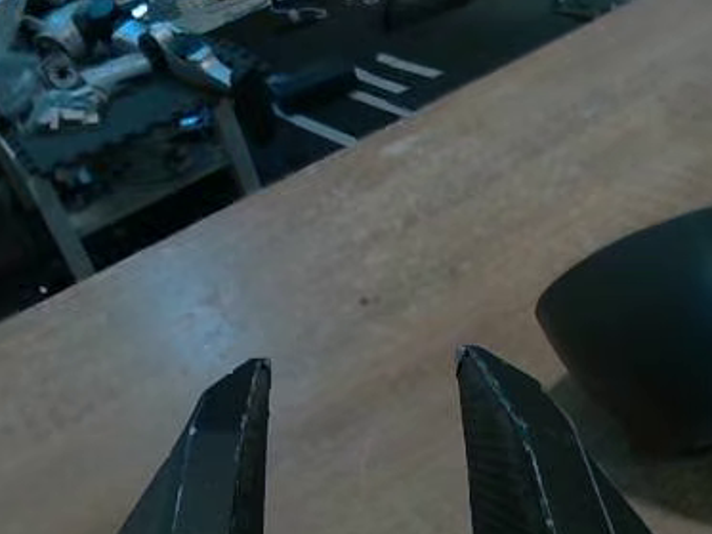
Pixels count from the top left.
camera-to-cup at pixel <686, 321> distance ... 265 mm
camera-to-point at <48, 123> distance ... 1613 mm
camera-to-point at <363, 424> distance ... 340 mm
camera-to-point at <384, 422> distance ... 338 mm
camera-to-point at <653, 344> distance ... 270 mm
